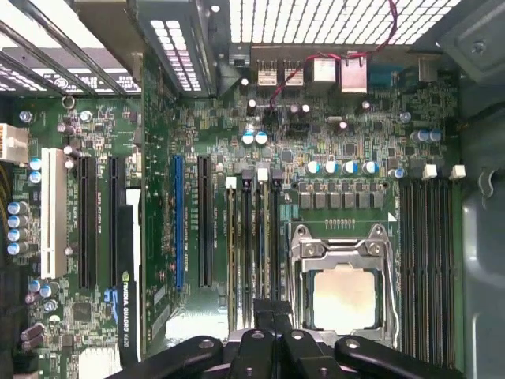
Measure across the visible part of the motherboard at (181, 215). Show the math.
Actual span ≈ 30.5 cm
Edges: (27, 219), (457, 209)
Span in pixels = √((457 - 27)² + (219 - 209)²) = 430 px
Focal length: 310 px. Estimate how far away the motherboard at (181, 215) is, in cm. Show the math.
Distance = focal length × actual span / span in pixels = 310 × 30.5 / 430 = 22.0 cm
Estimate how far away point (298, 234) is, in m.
0.222
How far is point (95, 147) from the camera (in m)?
0.219
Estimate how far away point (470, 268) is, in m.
0.222
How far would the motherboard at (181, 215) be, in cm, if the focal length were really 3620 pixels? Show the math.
Distance = focal length × actual span / span in pixels = 3620 × 30.5 / 430 = 256.8 cm
